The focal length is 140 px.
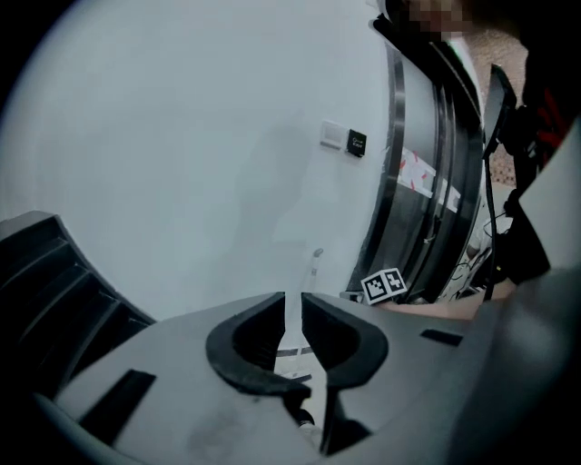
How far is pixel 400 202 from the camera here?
773mm

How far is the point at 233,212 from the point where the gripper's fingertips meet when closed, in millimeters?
407

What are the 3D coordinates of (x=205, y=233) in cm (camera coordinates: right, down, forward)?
(-30.6, 1.0, 44.1)

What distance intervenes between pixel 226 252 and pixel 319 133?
0.54 m

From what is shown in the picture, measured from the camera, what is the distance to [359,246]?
59.5 cm

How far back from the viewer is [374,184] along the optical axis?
1.681 ft

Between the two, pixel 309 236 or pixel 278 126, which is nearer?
pixel 278 126

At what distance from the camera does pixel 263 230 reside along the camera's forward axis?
484 millimetres

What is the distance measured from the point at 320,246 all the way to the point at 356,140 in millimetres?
443

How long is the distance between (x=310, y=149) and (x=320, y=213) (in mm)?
234

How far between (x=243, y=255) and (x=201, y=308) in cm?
36.9

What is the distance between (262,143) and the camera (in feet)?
1.28

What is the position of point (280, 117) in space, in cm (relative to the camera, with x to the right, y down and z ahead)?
(-3.8, -37.0, 37.1)

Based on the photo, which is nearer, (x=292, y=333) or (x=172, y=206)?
(x=172, y=206)

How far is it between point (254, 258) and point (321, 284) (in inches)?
13.48

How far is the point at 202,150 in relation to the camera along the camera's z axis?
1.157ft

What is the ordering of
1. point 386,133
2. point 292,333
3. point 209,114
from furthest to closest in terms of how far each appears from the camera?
point 292,333 → point 386,133 → point 209,114

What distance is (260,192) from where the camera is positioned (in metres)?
0.44

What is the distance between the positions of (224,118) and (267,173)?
0.760 ft

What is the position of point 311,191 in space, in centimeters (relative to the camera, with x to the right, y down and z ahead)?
(7.2, -14.2, 47.4)

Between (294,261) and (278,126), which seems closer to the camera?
(278,126)

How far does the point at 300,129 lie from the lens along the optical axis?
0.40m

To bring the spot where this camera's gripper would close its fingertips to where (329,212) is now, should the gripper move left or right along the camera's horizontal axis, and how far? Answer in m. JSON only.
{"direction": "right", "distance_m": 0.136}

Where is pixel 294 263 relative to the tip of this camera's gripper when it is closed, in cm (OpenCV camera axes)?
(0.4, 8.2, 44.3)

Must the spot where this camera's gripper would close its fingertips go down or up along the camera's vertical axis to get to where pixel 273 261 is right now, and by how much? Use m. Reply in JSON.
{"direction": "down", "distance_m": 0.066}

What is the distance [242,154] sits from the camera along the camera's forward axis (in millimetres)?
390

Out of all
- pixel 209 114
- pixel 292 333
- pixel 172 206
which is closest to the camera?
pixel 209 114
